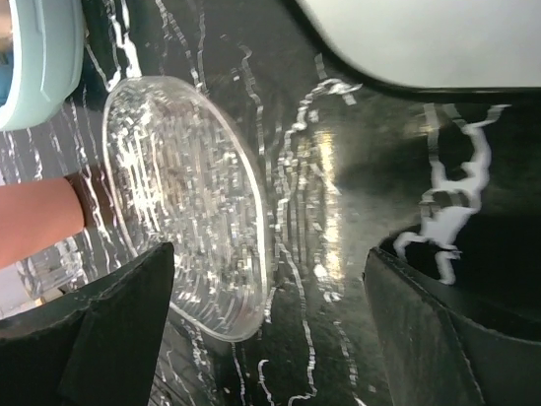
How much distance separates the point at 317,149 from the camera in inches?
6.07

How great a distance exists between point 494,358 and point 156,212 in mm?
242

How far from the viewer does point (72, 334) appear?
7.5 cm

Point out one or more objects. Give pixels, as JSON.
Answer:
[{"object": "glass bowl", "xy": [189, 209]}]

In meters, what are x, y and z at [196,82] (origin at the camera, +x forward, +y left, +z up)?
(0.195, 0.037, 0.061)

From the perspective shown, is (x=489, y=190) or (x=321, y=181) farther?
(x=321, y=181)

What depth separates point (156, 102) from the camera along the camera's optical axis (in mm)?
227

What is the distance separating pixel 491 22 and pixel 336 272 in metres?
0.11

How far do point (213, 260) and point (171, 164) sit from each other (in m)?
0.06

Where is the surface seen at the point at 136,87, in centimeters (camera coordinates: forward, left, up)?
(23.8, 8.3, 7.2)

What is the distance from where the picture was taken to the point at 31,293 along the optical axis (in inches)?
16.39

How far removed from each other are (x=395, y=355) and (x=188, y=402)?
0.973ft

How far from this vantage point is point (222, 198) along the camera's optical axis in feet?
0.69

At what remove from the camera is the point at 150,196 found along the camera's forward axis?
27.2 centimetres

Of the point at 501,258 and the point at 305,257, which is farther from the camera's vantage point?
the point at 305,257

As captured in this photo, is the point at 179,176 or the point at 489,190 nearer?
the point at 489,190

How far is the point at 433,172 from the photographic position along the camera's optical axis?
124mm

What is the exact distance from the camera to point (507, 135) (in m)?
0.11
